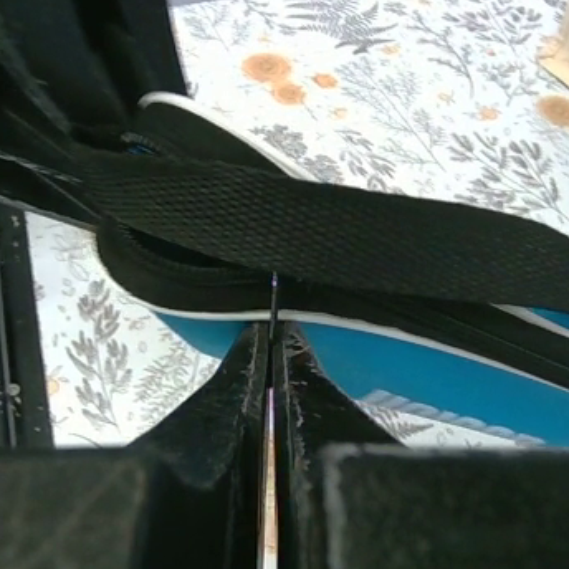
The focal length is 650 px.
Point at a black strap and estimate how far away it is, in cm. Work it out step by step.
Position in the image: (255, 219)
Edge pixels: (428, 298), (448, 203)
Apparent size = sqrt((448 - 428)**2 + (298 - 203)**2) = 97 px
Actual size ~ 1.9 cm
Distance from the camera = focal length * actual size / apparent size = 650 * 1.9 / 97 = 12.7 cm
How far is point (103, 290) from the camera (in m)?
0.44
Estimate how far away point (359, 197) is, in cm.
12.5
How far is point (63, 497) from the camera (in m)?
0.03
